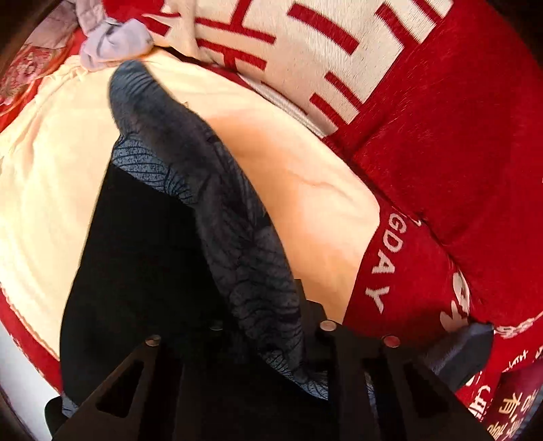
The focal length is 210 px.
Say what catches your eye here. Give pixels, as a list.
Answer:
- cream sheet (51, 176)
- crumpled lilac garment (112, 41)
- pants (217, 217)

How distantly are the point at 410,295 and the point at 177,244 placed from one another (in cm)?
25.7

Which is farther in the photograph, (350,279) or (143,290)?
(350,279)

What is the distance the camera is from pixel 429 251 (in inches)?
9.19

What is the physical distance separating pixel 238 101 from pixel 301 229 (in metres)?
0.154

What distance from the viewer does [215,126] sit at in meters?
0.181

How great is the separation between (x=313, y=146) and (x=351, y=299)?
166mm

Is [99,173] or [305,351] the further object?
[99,173]

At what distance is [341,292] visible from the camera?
18.6cm

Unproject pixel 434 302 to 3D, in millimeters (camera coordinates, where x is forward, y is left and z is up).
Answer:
(219, -230, -101)

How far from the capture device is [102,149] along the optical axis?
136 millimetres

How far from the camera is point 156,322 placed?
5.16 inches

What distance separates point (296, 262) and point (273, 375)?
99 mm

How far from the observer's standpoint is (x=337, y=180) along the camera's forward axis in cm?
21.6

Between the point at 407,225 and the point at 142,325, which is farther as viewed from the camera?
the point at 407,225

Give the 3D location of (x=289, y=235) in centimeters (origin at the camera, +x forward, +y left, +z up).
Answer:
(18.2, -1.5, -0.4)

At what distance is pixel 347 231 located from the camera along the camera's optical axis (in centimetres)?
20.3

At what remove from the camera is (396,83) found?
117 mm
